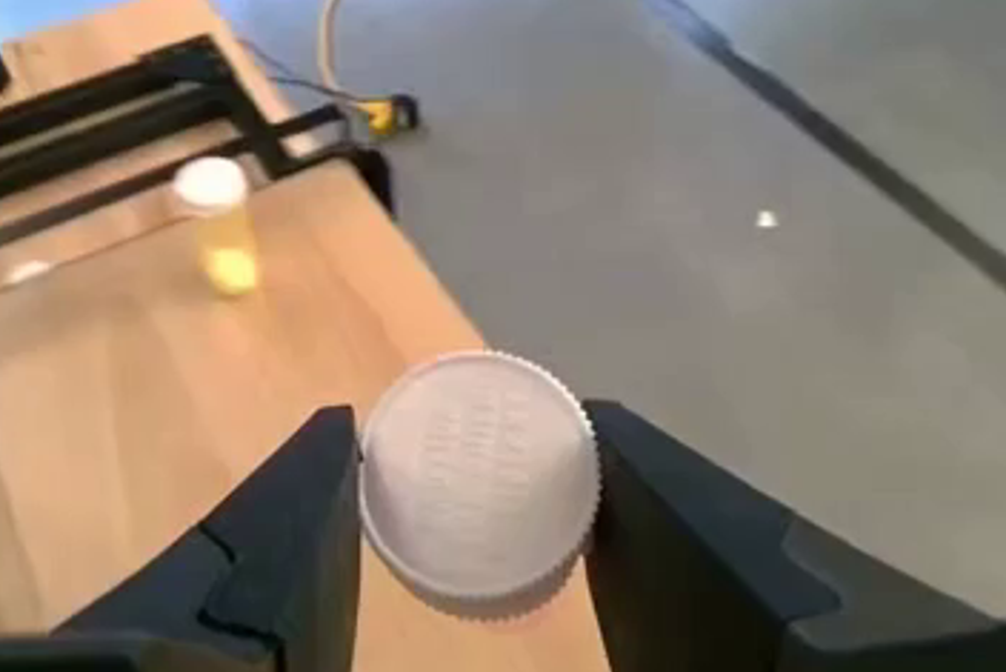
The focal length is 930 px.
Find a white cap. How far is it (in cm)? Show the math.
Location: (475, 481)
Endpoints: (480, 353), (480, 619)
Apparent span = 619 - 353 = 266 px
Real span ~ 2.7 cm
Depth = focal length * real span / apparent span = 930 * 2.7 / 266 = 9.4 cm
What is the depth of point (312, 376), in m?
0.379
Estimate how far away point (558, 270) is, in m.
1.690
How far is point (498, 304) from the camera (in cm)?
164.6
